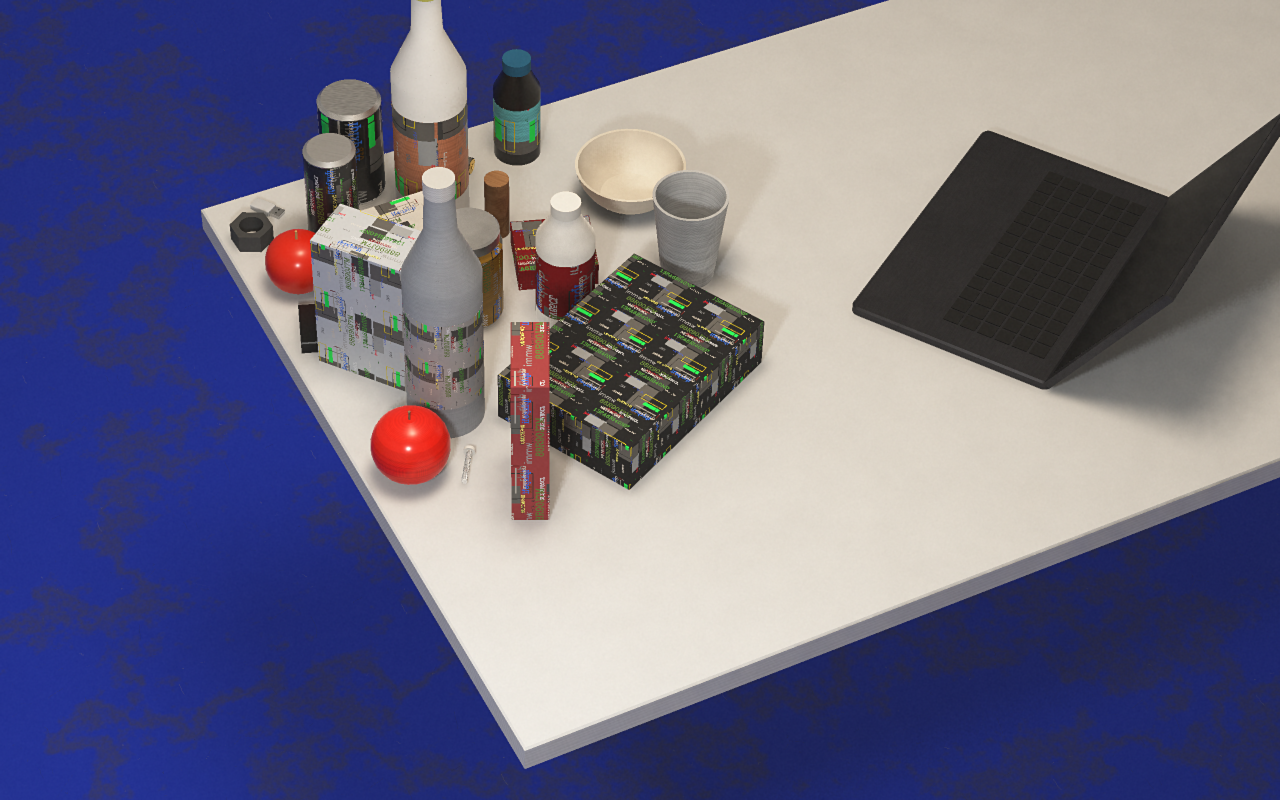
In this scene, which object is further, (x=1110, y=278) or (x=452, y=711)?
(x=452, y=711)

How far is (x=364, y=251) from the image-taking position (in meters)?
2.800

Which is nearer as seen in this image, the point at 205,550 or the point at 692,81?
the point at 692,81

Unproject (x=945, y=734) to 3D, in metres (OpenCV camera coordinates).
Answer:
(0.368, 0.403, 3.557)

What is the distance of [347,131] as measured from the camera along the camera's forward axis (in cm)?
301.2

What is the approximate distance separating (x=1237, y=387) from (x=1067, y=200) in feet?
0.980

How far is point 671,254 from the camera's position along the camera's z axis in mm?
2976

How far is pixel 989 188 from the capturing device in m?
3.114

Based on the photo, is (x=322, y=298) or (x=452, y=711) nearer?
(x=322, y=298)

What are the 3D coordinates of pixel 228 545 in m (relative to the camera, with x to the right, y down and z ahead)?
(-0.521, 0.184, 3.741)

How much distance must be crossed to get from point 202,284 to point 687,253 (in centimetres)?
128.7

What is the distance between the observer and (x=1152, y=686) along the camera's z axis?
3.617 meters

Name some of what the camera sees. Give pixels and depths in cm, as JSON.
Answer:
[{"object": "nut", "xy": [251, 225], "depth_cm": 305.1}]

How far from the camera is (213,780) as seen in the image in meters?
3.482

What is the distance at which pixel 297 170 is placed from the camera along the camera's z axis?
4.248 metres

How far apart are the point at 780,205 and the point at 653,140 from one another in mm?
151

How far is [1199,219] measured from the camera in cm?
289.7

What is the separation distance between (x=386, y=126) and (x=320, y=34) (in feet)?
0.786
